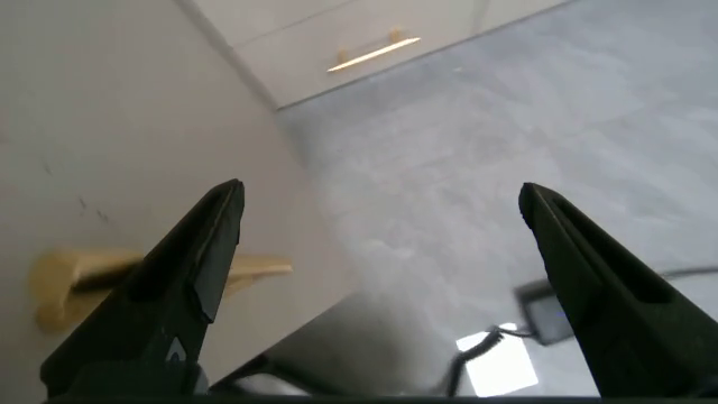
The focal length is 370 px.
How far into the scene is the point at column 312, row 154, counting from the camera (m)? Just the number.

0.819

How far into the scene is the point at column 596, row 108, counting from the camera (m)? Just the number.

0.746

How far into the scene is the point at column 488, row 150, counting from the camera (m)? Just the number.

0.764

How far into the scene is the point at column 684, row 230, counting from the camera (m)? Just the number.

0.696

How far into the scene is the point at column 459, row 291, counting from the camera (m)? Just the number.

0.740

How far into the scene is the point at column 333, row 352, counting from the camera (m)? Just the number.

0.753

